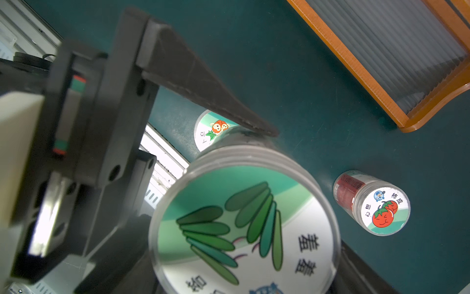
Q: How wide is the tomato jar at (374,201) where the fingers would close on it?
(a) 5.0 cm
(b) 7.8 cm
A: (b)
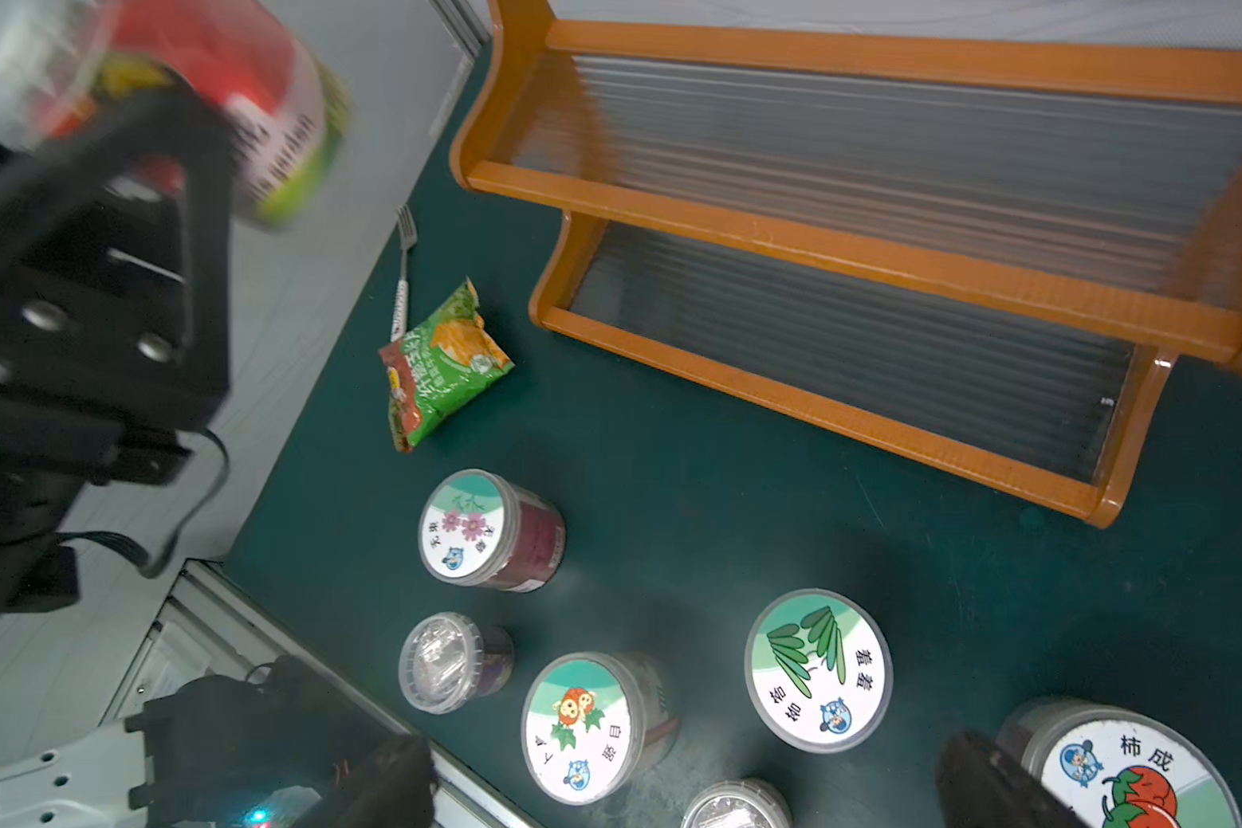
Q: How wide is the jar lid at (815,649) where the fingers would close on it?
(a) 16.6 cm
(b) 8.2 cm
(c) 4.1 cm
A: (b)
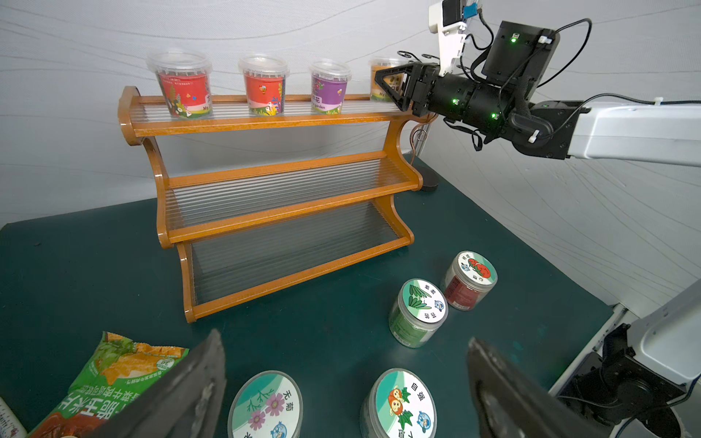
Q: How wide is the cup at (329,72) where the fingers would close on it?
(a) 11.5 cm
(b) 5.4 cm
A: (b)
